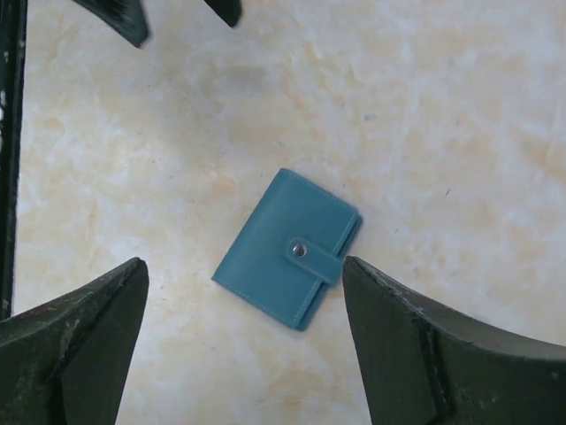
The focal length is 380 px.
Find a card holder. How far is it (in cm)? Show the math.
Position in the image: (279, 269)
Edges: (256, 307), (328, 193)
Span in the image = √((328 - 256)² + (307 - 193)²) = 135 px
True span ≈ 10.2 cm
Depth = focal length × true span / span in the image = 380 × 10.2 / 135 = 28.7 cm
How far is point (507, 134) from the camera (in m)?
0.327
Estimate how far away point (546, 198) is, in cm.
31.0
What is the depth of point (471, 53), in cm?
35.0
